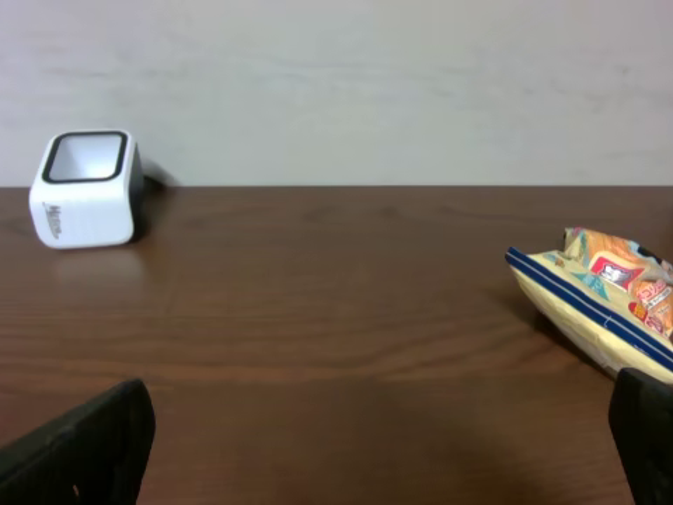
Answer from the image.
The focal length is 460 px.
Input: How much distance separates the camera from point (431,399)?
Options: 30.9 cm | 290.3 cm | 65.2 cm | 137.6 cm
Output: 30.9 cm
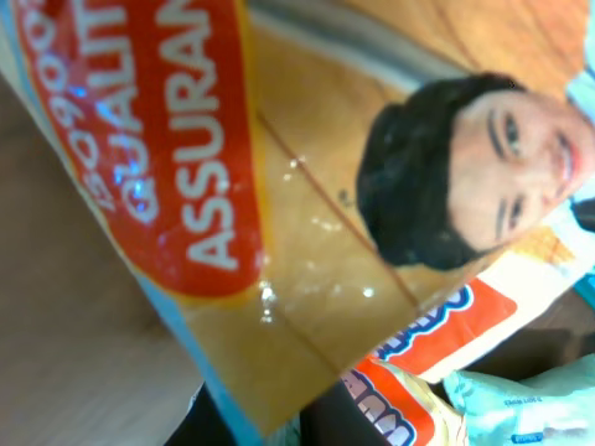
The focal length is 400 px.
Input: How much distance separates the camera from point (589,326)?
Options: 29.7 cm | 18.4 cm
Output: 29.7 cm
